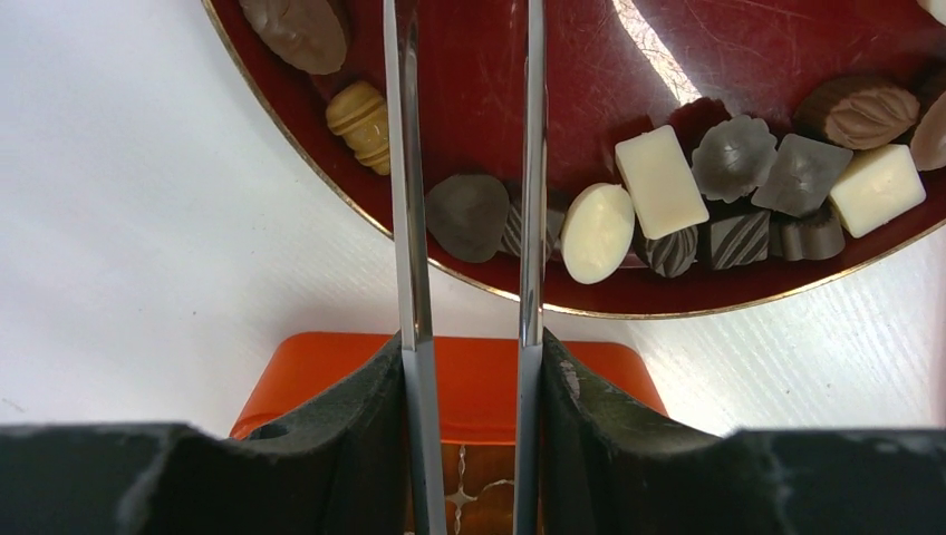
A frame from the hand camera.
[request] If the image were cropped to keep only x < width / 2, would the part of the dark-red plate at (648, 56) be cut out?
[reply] yes
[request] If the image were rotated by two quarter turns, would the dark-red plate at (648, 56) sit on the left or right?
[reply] left
